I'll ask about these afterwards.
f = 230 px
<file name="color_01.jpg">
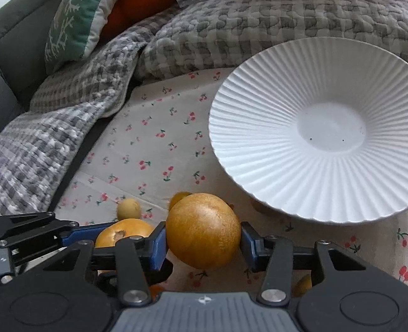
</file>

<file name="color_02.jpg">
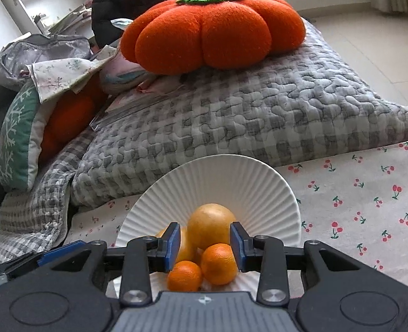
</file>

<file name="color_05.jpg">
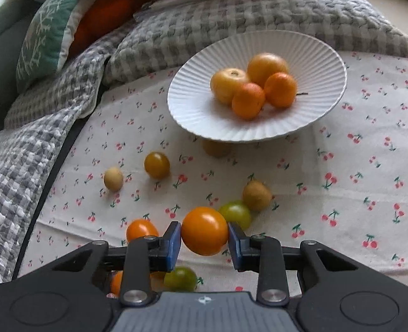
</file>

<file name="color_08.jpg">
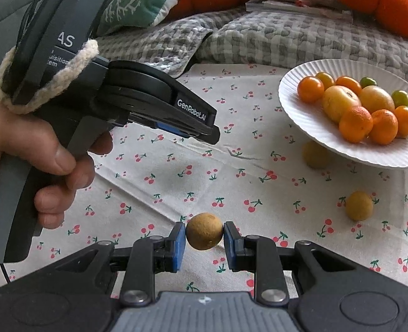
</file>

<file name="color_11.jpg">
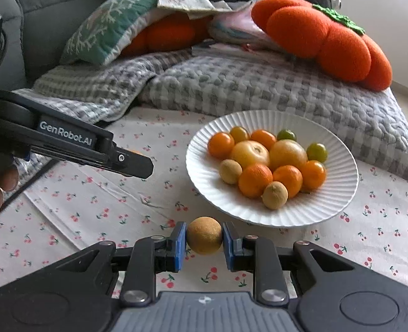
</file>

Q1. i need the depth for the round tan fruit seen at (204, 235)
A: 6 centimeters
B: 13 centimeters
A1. B

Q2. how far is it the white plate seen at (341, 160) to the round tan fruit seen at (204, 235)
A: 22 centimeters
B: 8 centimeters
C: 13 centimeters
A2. A

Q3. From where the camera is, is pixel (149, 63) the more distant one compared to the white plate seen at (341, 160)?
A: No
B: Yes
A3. B

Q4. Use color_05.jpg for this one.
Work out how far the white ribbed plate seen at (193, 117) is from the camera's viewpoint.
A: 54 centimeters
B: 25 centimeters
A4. B

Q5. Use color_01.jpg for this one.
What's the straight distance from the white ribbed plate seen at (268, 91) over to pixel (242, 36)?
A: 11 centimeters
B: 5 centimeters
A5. A

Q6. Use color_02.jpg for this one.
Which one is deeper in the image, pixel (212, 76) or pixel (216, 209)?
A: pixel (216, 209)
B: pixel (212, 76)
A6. B

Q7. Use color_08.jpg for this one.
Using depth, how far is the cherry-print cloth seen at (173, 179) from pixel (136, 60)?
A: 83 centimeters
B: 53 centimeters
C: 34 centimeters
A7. C

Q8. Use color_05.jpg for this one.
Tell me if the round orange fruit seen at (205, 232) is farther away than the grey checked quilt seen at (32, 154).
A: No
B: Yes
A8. A

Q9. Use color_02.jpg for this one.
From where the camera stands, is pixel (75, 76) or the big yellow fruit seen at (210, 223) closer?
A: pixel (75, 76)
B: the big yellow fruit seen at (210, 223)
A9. B

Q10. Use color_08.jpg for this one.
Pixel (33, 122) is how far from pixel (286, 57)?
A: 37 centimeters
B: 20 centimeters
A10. A

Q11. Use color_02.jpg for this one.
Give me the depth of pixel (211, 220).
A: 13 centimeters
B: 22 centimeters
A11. B

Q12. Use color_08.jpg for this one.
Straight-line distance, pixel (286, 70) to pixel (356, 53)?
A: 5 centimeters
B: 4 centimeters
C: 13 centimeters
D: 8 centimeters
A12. C

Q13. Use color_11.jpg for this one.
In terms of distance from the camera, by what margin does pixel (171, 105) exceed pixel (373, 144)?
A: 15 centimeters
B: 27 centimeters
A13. A

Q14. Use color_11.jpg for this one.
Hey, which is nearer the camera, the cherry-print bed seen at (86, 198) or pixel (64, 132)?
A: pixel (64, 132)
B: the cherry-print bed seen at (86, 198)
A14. A

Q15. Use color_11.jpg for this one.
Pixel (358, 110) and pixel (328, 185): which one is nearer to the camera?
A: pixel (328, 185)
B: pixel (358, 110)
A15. A

